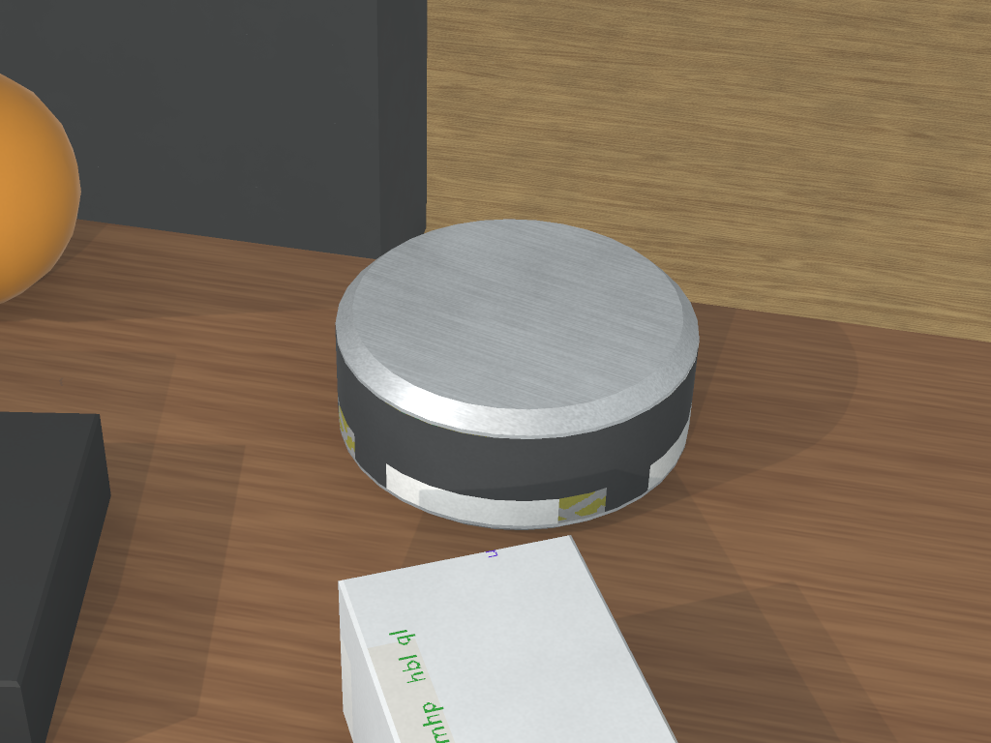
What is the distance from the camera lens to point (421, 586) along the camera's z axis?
1.078 ft

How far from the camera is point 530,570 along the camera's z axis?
33.3 cm

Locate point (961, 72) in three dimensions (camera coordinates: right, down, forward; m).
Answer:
(0.593, -0.381, 2.227)

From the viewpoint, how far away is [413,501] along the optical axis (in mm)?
396

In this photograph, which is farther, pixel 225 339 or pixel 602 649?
pixel 225 339

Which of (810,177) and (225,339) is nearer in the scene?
(225,339)

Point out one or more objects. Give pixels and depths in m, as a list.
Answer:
- can [515,373]: 0.387 m

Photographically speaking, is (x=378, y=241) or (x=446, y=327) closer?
(x=446, y=327)

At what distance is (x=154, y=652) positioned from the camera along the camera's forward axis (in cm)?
36.5

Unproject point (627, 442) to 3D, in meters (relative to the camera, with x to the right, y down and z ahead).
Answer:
(0.029, 0.016, 0.387)

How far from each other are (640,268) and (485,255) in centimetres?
3.8

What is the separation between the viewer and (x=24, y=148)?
0.432 meters

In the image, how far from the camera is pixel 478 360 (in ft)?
1.281

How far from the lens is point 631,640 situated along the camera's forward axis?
0.371m

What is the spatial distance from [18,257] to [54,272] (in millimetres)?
40

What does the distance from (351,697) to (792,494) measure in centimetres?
12.6

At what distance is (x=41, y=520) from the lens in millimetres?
358

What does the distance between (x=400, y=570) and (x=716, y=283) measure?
1521mm
